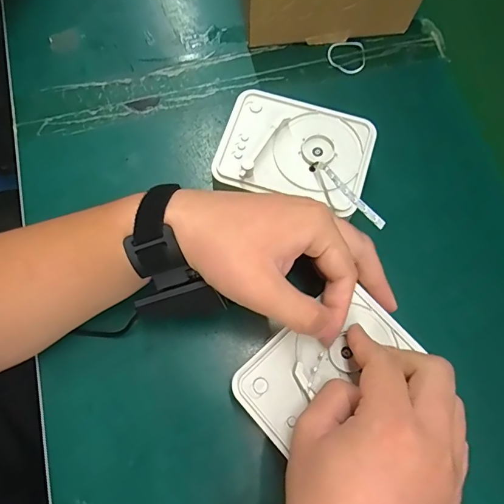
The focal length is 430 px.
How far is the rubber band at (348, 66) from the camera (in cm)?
44.0
